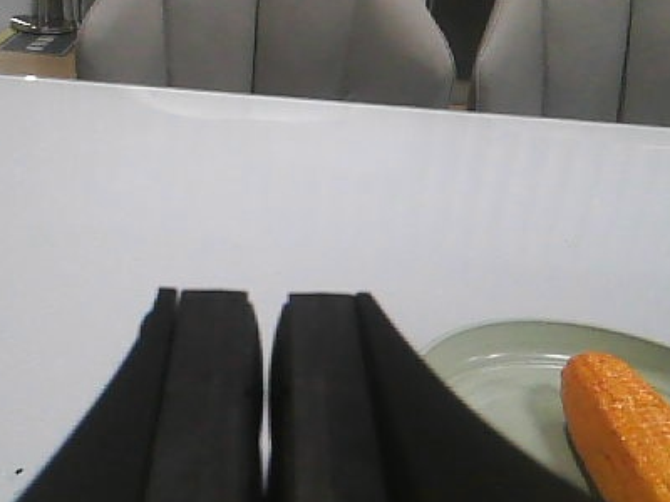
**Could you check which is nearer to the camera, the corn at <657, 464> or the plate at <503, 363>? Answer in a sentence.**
Of the corn at <657, 464> and the plate at <503, 363>, nearest the camera position is the corn.

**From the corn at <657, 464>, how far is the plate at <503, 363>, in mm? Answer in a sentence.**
The corn at <657, 464> and the plate at <503, 363> are 108 millimetres apart.

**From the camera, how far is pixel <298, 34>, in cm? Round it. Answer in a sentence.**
From the viewpoint of this photo, pixel <298, 34> is 111 centimetres away.

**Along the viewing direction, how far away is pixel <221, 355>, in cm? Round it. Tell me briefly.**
The z-distance from the camera to pixel <221, 355> is 10 centimetres.

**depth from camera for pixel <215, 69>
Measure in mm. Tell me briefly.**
Pixel <215, 69> lies at roughly 1100 millimetres from the camera.

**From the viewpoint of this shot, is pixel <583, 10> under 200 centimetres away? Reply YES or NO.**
YES.

